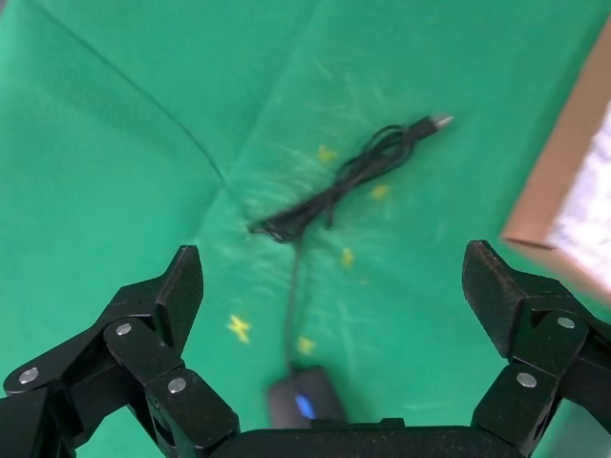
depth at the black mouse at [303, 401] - 33.4 centimeters
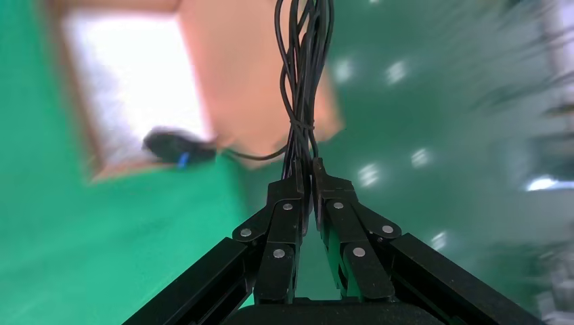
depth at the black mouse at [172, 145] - 44.6 centimeters
